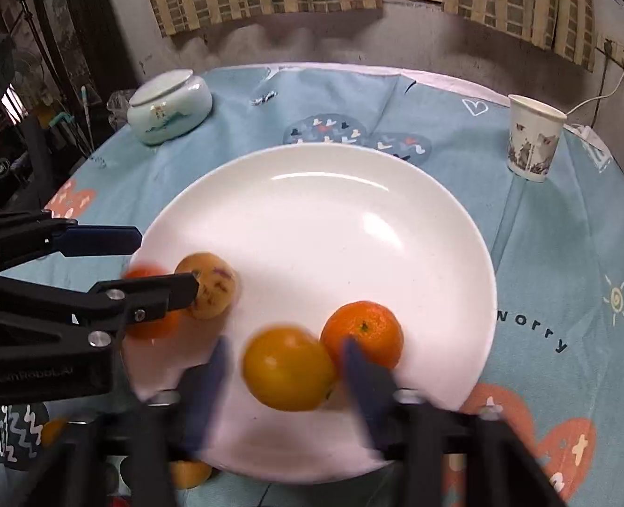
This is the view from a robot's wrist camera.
Measured from the camera, pixel (191, 282) is 5 inches away.
The distance from pixel (452, 341) to pixel (140, 380) is 7 inches.
The scene depth at pixel (305, 240) is 9 inches.
Subtracting the depth of pixel (452, 341) from that of pixel (135, 171) gives 7 inches.
Of pixel (495, 216) and pixel (374, 69), the shallower in depth is pixel (495, 216).
Pixel (140, 380) lies at roughly 5 inches from the camera.
